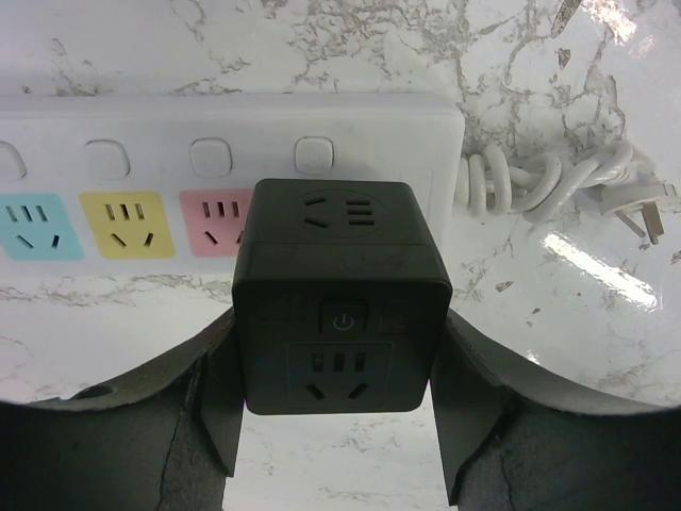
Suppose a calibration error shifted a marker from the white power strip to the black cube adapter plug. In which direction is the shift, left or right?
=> right
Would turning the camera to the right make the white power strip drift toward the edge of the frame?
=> yes
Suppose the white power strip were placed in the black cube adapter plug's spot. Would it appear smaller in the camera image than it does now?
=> no
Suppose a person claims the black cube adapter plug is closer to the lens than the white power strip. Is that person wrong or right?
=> right
